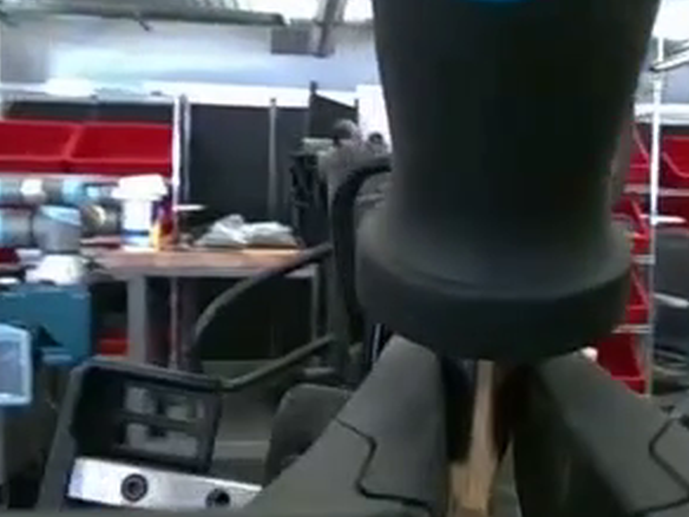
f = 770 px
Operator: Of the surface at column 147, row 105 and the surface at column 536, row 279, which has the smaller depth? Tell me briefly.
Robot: The surface at column 536, row 279 is in front.
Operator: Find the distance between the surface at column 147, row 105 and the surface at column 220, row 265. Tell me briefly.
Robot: It comes to 2.10 m.
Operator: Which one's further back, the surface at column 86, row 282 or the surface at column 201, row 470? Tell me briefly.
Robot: Probably the surface at column 86, row 282.
